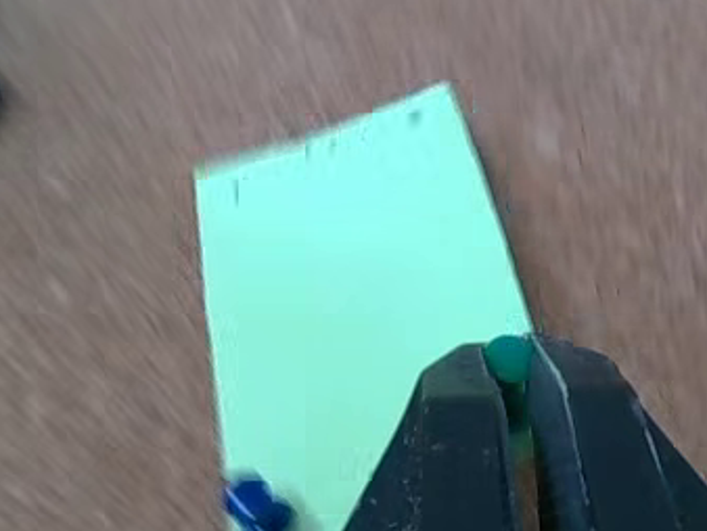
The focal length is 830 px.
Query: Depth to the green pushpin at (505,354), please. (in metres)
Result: ~0.096 metres
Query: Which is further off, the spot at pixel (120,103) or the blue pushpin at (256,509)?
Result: The spot at pixel (120,103)
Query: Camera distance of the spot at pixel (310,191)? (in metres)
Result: ~0.157 metres
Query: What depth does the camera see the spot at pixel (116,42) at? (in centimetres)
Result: ~19.3 centimetres
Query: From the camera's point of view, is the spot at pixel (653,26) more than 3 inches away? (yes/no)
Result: Yes
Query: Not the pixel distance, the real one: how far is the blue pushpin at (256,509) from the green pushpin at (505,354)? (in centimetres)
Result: ~4.4 centimetres
